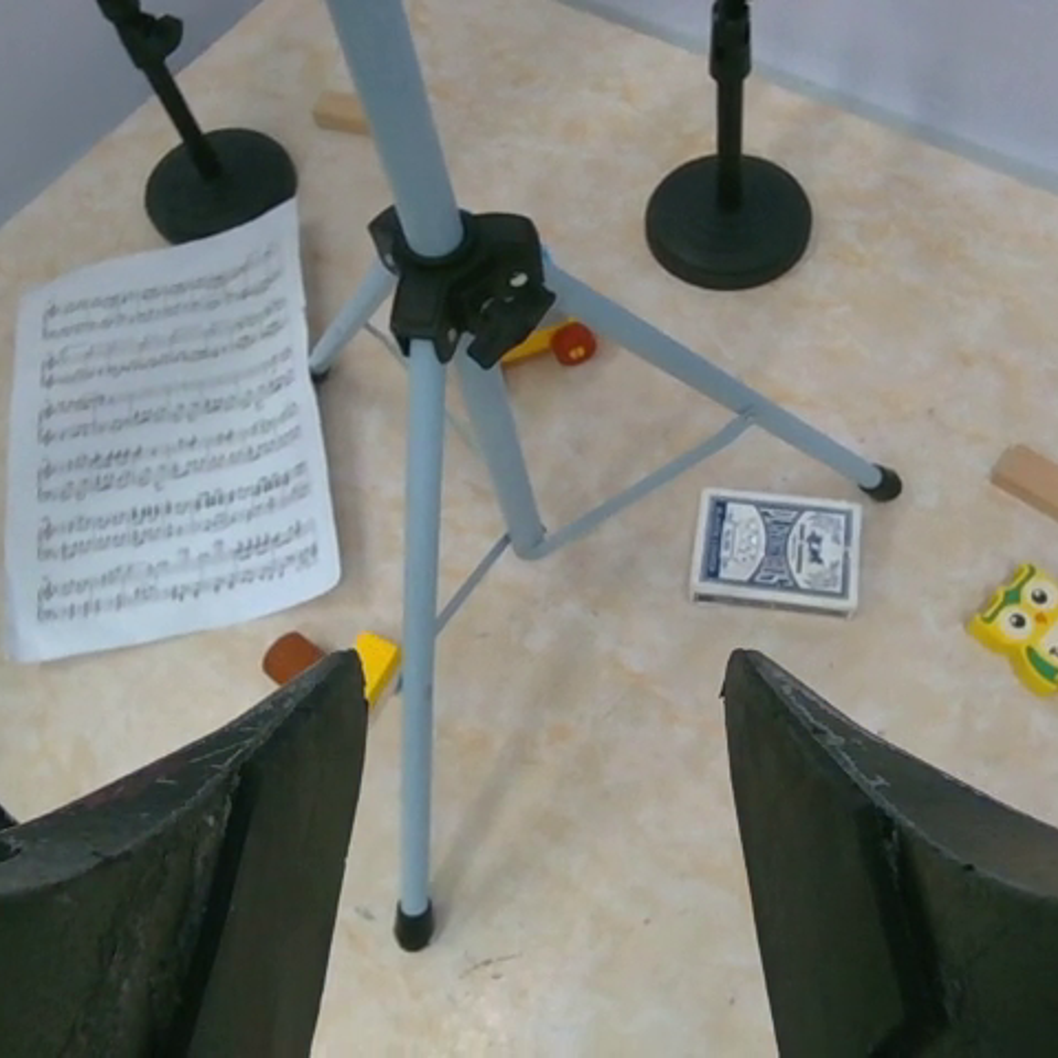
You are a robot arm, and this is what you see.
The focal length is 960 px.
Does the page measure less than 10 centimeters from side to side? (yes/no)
no

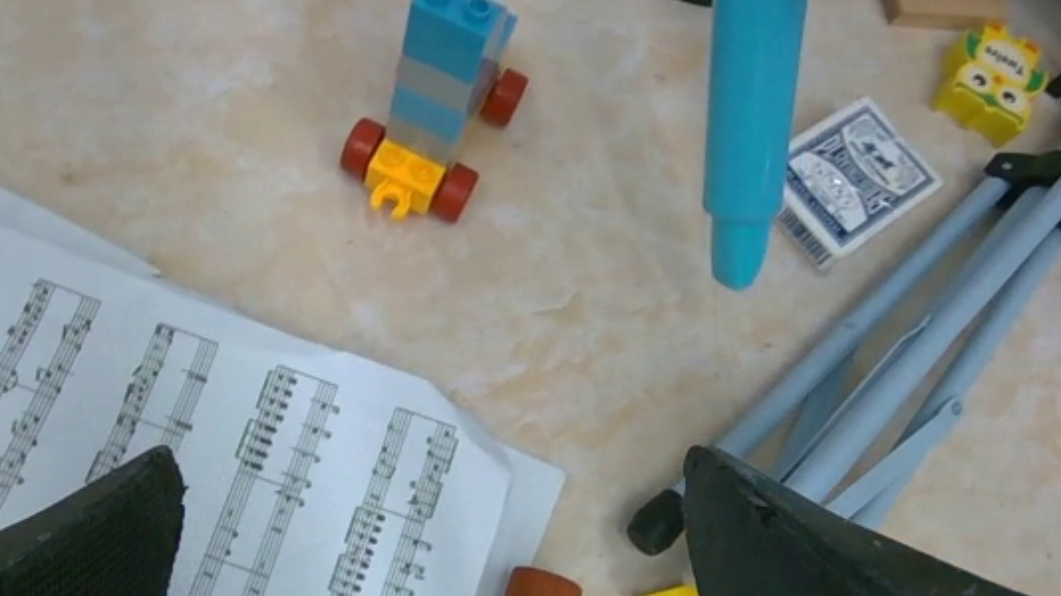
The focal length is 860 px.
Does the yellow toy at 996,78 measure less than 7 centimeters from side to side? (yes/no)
yes

